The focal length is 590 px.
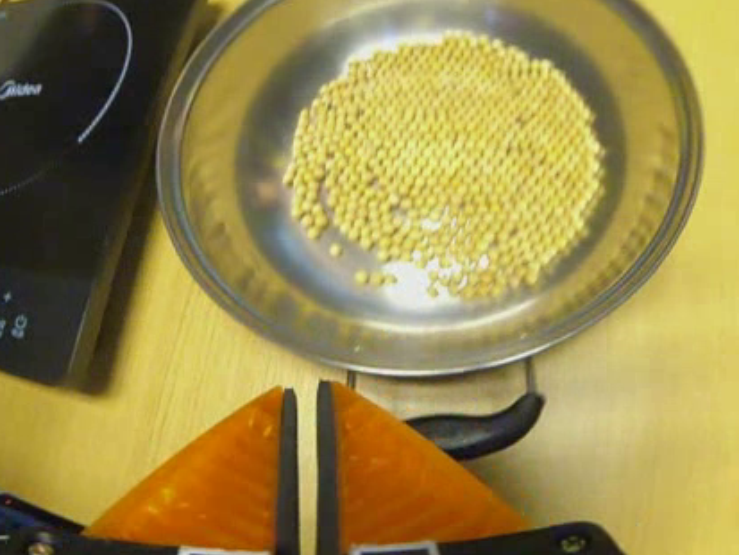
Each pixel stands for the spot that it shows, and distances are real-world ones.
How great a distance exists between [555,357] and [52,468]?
0.940 feet

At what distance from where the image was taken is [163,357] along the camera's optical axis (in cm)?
30.6

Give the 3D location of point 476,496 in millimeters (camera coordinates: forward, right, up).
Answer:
(103, 21, -49)

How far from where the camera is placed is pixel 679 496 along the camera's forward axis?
236 mm

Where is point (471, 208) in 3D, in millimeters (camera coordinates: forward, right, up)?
(288, 52, 38)

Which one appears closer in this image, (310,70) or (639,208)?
(639,208)

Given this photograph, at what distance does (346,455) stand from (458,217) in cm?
19.3

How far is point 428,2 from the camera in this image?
29.8cm

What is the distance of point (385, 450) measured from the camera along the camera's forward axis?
0.395 feet

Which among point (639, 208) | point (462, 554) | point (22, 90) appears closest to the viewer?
point (462, 554)

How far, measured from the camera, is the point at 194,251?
0.251m

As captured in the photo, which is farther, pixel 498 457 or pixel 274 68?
pixel 274 68

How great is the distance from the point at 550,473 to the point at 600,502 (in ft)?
0.105

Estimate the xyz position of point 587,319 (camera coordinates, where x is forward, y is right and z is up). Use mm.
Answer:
(211, 84, -22)

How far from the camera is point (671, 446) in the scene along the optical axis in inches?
9.69

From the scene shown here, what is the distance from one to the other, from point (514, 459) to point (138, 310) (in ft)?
0.737

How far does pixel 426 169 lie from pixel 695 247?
160 millimetres

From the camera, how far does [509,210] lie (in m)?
0.284

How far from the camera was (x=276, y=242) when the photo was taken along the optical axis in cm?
28.8

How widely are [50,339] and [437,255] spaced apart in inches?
8.08

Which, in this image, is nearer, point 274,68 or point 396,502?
point 396,502

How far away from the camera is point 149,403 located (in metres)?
0.298

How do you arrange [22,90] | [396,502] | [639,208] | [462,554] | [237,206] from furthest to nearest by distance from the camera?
[22,90]
[237,206]
[639,208]
[396,502]
[462,554]
